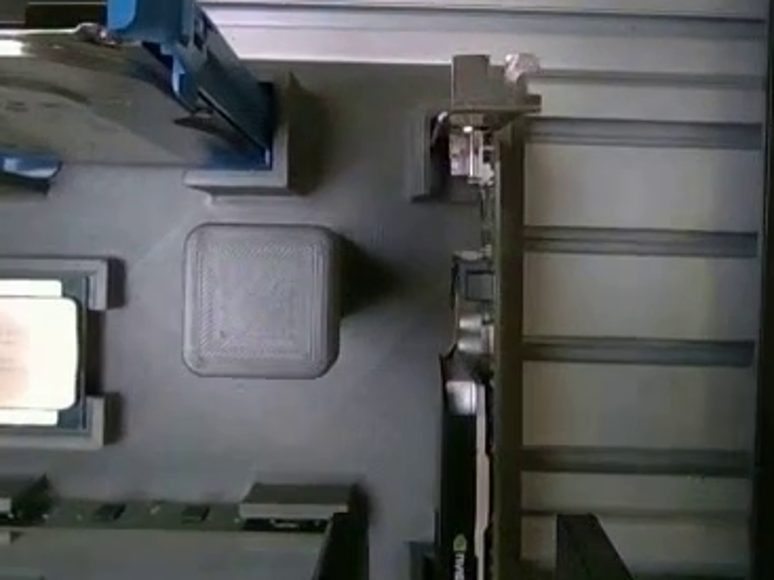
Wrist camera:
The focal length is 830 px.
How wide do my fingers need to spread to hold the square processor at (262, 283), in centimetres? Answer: 3 cm.
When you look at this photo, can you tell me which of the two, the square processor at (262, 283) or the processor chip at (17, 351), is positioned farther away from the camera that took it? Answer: The processor chip.
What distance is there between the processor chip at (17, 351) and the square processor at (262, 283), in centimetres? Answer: 16 cm.
